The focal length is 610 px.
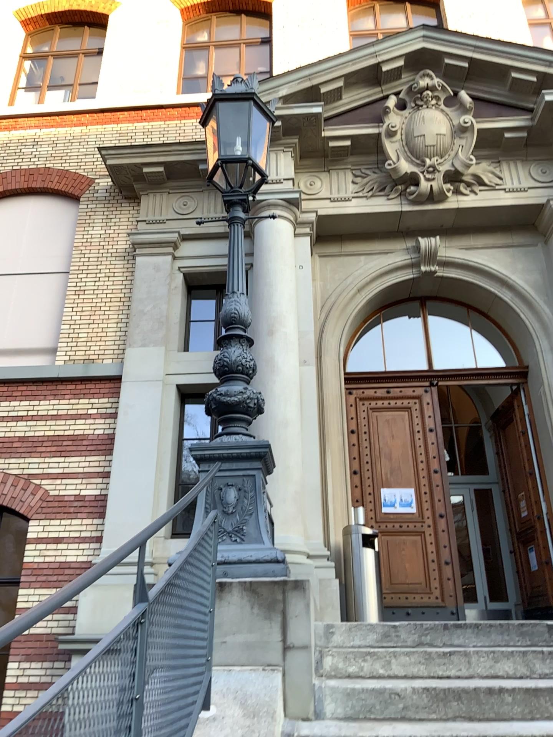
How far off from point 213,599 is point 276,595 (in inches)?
12.2

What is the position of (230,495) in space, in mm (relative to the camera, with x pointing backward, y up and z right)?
(-3412, -749, -250)

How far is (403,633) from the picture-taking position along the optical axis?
3.38m

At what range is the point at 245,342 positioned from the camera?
397 centimetres

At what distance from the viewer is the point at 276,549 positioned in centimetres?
320

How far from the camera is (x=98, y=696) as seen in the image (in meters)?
1.47

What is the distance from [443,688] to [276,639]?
770 mm

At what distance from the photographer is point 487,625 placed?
3334 millimetres

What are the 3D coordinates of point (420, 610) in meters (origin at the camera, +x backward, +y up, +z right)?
(-3.55, -1.45, 0.84)

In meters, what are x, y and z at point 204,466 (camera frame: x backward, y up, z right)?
(-3.53, -0.61, -0.41)

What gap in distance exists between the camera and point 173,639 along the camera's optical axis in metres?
2.11

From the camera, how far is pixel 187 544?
238 centimetres

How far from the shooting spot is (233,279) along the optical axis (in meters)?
4.22

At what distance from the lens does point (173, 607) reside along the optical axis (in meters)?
2.16
